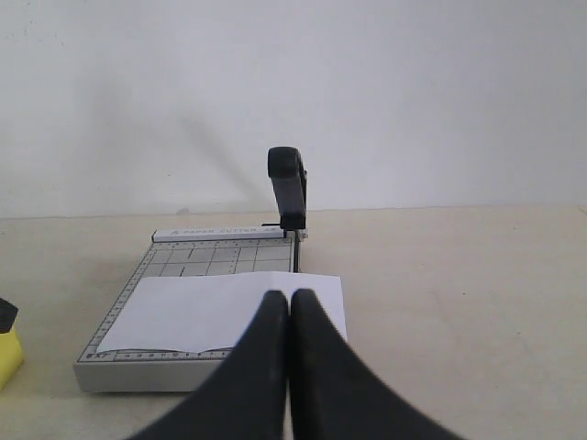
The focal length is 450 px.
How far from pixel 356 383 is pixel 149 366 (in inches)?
13.46

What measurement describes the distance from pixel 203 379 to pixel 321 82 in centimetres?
40.5

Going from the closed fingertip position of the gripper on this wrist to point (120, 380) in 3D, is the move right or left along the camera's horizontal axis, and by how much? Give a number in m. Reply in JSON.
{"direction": "left", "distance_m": 0.140}

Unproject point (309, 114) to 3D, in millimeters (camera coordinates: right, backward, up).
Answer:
(29, -638, 114)

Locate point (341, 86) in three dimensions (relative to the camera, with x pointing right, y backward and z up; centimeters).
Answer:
(7.2, -61.8, 14.7)

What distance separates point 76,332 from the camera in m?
0.47

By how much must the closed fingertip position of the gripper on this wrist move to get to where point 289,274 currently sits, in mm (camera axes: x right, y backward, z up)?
(0, -353, -49)

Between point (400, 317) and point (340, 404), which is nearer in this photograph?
point (340, 404)

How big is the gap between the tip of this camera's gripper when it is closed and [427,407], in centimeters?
29.7

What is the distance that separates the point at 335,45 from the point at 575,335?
42.1 cm

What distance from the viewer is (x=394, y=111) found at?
0.63m

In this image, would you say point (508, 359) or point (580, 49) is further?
point (580, 49)

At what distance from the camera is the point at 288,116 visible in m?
0.64

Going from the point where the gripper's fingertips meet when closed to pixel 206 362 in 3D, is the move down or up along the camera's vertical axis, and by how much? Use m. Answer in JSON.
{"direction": "down", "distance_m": 0.102}

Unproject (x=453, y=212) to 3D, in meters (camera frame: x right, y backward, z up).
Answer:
(0.242, -0.669, -0.026)

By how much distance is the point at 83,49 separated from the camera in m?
0.62

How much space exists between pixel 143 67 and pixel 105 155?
153mm

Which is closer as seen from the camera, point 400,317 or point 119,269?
point 400,317

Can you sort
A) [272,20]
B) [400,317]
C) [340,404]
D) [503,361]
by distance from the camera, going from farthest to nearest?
[272,20]
[400,317]
[503,361]
[340,404]

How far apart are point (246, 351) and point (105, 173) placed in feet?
2.23

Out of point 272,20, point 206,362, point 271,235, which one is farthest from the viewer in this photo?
point 272,20

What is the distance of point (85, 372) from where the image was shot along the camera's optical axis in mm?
380

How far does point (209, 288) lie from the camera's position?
46.1 centimetres

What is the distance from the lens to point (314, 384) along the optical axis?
0.07 metres

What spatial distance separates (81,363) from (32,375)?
3.11 inches

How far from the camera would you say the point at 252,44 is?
603mm

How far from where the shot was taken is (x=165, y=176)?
2.292 feet
